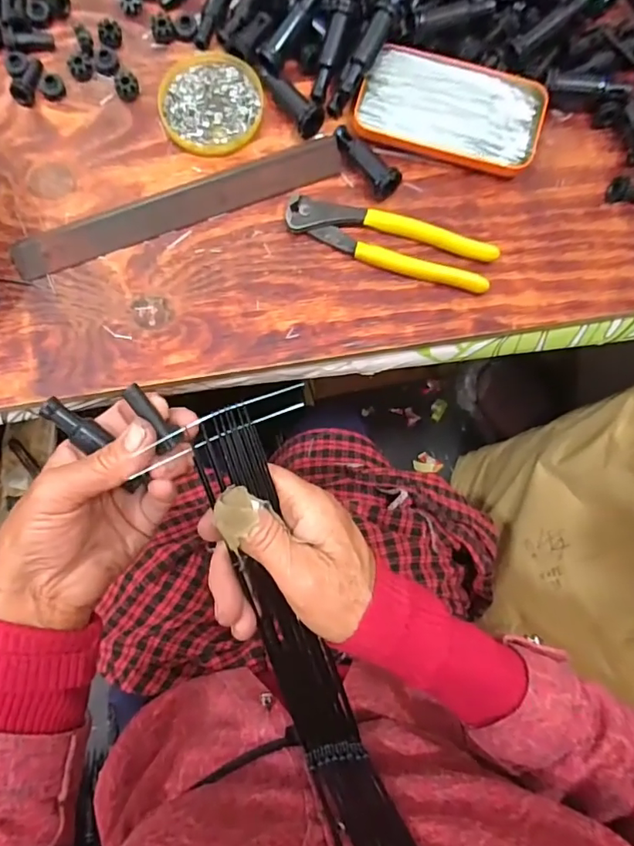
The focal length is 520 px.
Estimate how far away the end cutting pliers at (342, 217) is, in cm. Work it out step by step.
Edge pixels: (288, 203), (492, 261)
True size parallel to the image plane ~ 16.8 cm
Apparent size = sqrt((492 - 288)**2 + (261 - 203)**2) = 212 px
Distance = focal length * true size / apparent size = 520 * 16.8 / 212 = 41.2 cm
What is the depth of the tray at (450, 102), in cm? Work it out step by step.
Edge pixels: (361, 86), (540, 135)
True size parallel to the image plane ~ 15.0 cm
Apparent size = sqrt((540 - 361)**2 + (135 - 86)**2) = 186 px
Distance = focal length * true size / apparent size = 520 * 15.0 / 186 = 41.9 cm
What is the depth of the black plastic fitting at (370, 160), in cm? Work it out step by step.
Edge pixels: (333, 133), (398, 187)
True size parallel to the image plane ~ 6.7 cm
Apparent size = sqrt((398 - 333)**2 + (187 - 133)**2) = 85 px
Distance = focal length * true size / apparent size = 520 * 6.7 / 85 = 41.0 cm
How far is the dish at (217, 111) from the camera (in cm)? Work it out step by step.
Edge pixels: (157, 104), (264, 104)
True size parallel to the image plane ~ 8.9 cm
Apparent size = 264 - 157 = 107 px
Distance = focal length * true size / apparent size = 520 * 8.9 / 107 = 43.3 cm
